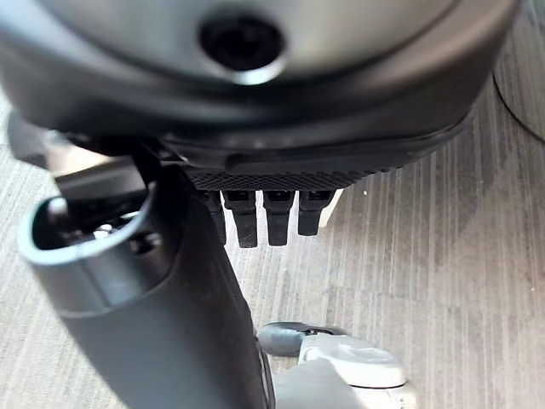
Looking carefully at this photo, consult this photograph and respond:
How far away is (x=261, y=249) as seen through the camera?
581mm

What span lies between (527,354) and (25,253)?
0.83m

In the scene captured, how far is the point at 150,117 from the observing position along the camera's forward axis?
0.05m

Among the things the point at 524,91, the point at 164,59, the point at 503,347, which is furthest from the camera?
the point at 524,91

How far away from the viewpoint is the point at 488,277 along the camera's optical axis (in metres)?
0.57

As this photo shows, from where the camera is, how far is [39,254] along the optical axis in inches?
2.03

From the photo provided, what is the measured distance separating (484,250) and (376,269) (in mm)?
258

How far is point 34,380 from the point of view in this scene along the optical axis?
19.44 inches

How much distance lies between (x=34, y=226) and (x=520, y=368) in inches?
32.16

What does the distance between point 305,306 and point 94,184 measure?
54.7 cm

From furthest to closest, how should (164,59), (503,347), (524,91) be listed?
1. (524,91)
2. (503,347)
3. (164,59)

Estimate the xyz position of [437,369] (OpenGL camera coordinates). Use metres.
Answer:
(0.340, -0.319, -0.526)

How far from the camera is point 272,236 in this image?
17.4cm

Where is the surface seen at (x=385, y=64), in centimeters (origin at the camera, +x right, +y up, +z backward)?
(2.0, 2.6, -4.5)

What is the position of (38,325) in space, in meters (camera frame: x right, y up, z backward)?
(-0.471, -0.226, -0.519)

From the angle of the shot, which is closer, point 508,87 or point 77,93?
point 77,93

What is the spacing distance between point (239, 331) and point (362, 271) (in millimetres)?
535

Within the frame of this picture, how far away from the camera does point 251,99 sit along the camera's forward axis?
4.8 centimetres

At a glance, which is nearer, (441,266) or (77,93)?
(77,93)

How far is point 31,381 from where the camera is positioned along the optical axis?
1.617 ft

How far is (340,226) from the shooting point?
23.53 inches

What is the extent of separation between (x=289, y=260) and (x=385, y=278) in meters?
0.21
